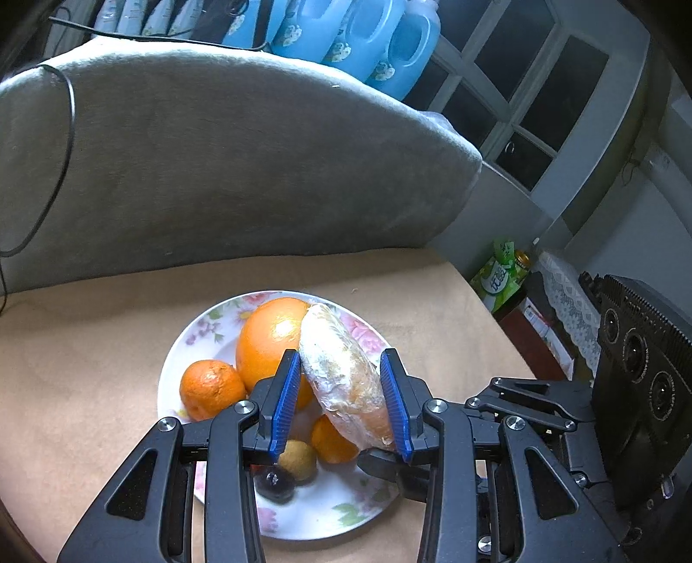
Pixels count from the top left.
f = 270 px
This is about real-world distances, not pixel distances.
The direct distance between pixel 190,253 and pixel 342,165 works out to 0.161 m.
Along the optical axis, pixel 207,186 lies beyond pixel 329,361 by 0.065 m.
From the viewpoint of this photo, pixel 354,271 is 0.311 m away.
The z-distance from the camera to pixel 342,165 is 0.223 m.
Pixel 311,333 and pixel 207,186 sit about 0.144 m from each other.
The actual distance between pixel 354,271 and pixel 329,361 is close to 0.207 m.
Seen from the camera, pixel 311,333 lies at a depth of 0.121 m.
